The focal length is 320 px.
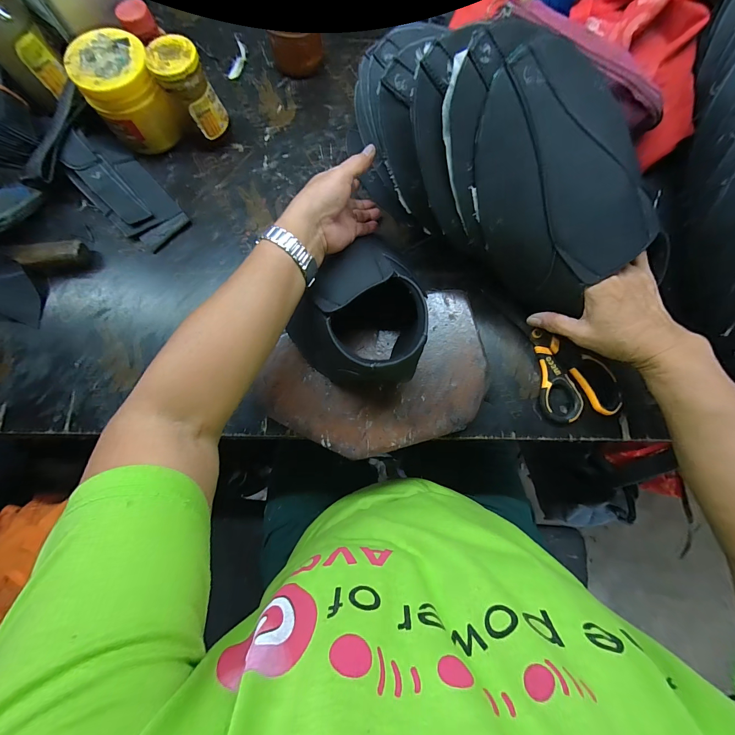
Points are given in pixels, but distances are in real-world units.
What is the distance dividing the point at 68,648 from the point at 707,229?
0.59 metres

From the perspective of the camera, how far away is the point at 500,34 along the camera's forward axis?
0.25 m

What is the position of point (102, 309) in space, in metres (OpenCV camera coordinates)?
(-0.339, -0.074, 0.415)

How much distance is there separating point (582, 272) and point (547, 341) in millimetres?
94

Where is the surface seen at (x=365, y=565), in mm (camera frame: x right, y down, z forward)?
(-2, 143, 234)

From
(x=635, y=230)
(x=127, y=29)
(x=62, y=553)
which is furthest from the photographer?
(x=127, y=29)

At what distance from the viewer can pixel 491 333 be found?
0.40 m

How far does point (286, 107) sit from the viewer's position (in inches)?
18.97

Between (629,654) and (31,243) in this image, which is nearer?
(629,654)

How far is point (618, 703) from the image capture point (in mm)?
154

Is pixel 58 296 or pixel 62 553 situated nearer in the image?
pixel 62 553

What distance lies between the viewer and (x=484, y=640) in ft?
0.63

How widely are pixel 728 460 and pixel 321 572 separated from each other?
13.53 inches

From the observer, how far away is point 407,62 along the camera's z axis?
0.28 meters

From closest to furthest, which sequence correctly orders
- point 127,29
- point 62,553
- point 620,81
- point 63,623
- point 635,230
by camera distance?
point 63,623 → point 62,553 → point 635,230 → point 620,81 → point 127,29

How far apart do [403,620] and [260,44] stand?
743 mm

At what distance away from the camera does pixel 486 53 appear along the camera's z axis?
0.831 feet

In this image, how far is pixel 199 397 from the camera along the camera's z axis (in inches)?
9.70

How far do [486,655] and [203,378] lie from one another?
25.8 centimetres

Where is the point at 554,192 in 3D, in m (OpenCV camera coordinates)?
(0.173, -0.162, 0.299)

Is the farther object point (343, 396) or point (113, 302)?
point (113, 302)

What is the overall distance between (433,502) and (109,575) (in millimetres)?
282

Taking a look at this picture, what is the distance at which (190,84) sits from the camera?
0.39 m
